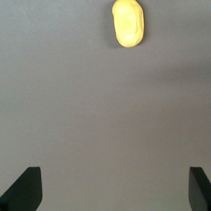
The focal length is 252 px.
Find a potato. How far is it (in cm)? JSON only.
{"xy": [129, 22], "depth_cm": 45.3}
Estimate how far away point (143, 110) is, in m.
0.561
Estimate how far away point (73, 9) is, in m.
0.499
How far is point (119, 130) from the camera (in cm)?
57.6
